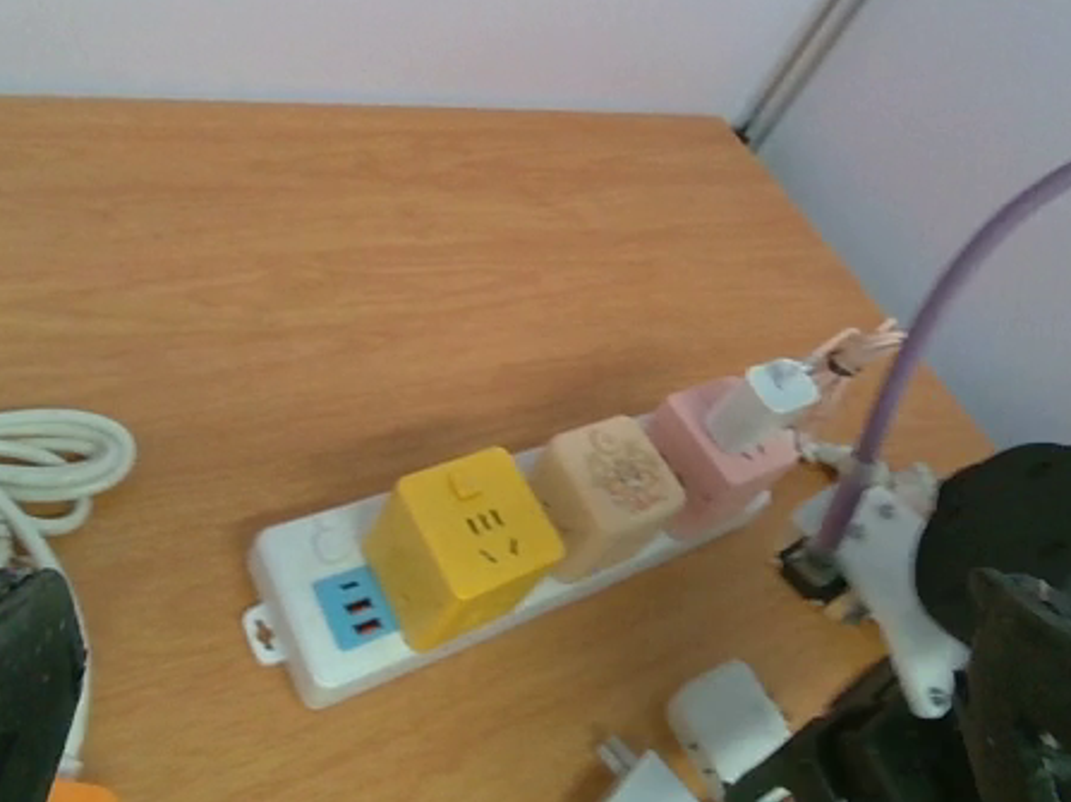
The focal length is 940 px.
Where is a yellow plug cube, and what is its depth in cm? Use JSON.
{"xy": [458, 549], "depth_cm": 38.5}
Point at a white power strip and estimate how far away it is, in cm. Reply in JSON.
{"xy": [300, 551], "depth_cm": 42.2}
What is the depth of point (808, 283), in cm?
79.8
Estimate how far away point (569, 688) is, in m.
0.46
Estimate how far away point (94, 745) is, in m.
0.36
